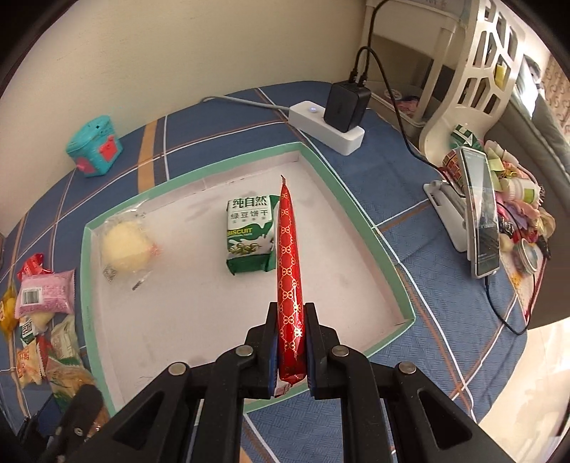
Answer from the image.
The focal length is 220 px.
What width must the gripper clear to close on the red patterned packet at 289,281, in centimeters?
1.1 centimeters
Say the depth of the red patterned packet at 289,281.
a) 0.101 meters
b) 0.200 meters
a
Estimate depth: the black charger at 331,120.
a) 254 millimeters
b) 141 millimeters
a
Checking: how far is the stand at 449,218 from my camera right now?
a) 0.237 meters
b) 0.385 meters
a
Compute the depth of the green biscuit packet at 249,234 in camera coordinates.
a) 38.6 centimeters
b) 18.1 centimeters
b
